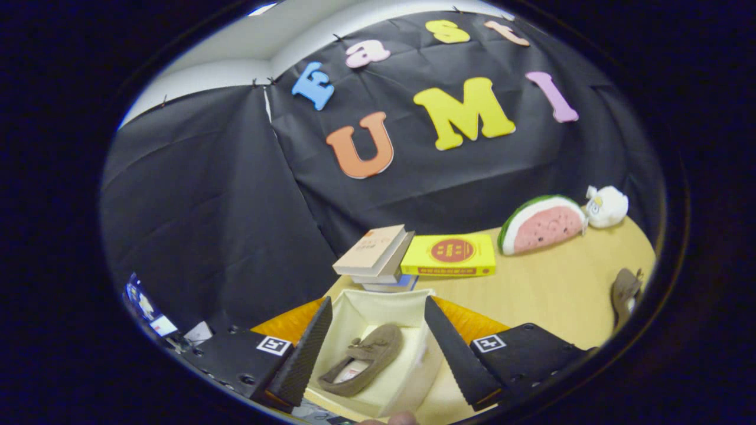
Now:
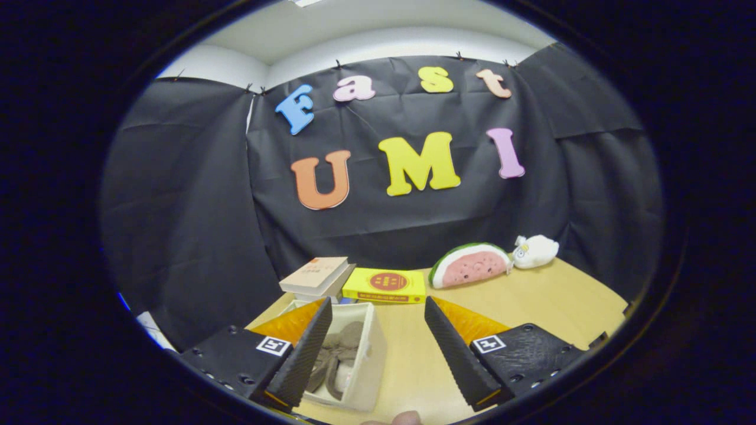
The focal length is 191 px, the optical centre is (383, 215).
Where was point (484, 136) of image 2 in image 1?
[524, 79]
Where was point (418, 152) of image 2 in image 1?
[459, 100]
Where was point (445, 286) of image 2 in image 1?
[517, 252]
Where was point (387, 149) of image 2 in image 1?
[424, 102]
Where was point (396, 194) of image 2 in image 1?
[446, 147]
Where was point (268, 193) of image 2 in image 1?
[310, 173]
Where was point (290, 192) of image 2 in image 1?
[332, 165]
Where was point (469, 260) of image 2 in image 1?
[544, 218]
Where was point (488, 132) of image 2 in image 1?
[527, 75]
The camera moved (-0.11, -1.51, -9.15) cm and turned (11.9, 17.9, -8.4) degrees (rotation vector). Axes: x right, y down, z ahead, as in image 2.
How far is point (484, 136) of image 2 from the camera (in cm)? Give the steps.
Match in image 1: (524, 79)
Lens distortion: too large to triangulate
Depth ≈ 79.0 cm
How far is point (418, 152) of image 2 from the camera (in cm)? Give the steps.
Match in image 1: (459, 100)
Lens distortion: too large to triangulate
Depth ≈ 84.8 cm
